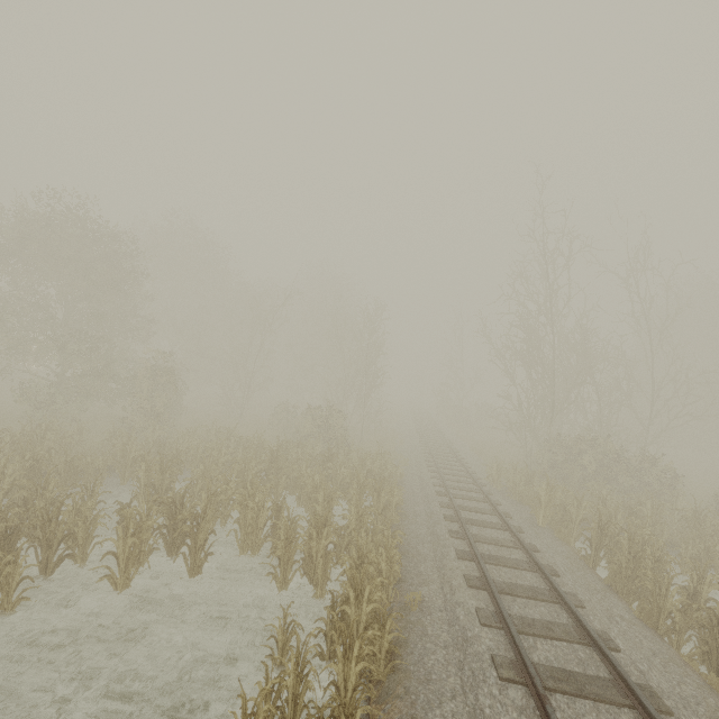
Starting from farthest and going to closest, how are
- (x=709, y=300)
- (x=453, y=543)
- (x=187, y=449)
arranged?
(x=709, y=300) → (x=187, y=449) → (x=453, y=543)

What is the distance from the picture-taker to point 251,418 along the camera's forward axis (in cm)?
2742

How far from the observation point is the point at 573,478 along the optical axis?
17.7m

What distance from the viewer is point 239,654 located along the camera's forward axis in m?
6.60

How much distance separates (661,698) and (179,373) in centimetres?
2541

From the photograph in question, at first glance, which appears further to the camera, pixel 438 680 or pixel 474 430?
pixel 474 430

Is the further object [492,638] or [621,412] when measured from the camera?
[621,412]

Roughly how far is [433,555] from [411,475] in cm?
748

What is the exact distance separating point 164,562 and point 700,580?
13.2 meters

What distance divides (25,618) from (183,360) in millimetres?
29023

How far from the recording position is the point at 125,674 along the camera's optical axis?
19.4 feet

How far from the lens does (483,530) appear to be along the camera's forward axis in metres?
11.2

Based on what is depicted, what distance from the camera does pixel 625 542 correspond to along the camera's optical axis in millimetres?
10523

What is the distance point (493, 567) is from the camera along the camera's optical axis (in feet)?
29.6

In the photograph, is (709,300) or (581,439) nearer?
(581,439)

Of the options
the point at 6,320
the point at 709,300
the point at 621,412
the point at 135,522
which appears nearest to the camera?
the point at 135,522

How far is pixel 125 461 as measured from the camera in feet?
42.5

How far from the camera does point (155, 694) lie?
18.6 feet

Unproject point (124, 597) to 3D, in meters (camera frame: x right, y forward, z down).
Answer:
(-4.94, 7.55, 4.99)

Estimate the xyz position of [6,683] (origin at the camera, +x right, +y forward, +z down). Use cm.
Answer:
(-543, 552, 498)

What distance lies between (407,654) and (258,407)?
31.2 m

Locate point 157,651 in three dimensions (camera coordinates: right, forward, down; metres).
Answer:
(-3.62, 6.45, 5.23)

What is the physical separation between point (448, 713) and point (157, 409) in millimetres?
17580
